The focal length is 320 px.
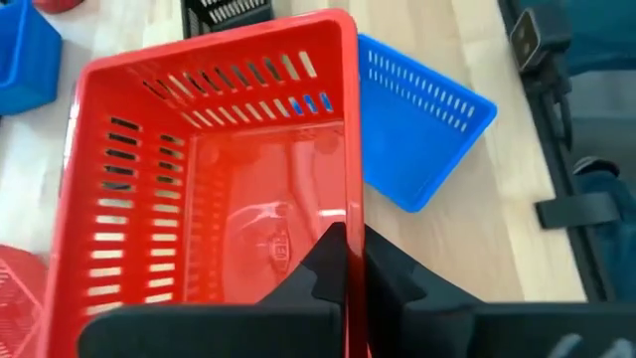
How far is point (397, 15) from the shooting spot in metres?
0.380

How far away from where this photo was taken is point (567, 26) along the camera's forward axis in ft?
0.907

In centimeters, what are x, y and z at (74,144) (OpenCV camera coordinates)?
(-9.9, -1.5, 12.8)

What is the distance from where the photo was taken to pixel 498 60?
0.336 meters

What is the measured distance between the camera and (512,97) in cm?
32.1

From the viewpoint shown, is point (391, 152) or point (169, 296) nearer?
point (169, 296)

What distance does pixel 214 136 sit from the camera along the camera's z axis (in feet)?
0.577

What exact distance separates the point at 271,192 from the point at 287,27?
0.259 feet

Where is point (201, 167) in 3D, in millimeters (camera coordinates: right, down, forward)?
(-65, -7, 174)

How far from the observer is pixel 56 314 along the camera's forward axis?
116mm

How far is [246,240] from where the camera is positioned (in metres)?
0.161

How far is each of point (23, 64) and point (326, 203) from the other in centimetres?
52.8

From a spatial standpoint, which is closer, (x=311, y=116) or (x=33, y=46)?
(x=311, y=116)

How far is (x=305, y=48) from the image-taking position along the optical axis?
120 mm

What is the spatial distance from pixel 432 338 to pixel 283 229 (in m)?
0.117

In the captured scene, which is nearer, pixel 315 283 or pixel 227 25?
pixel 315 283

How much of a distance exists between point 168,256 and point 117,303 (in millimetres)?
30

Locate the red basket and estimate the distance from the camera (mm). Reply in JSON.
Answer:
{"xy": [215, 179], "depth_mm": 171}
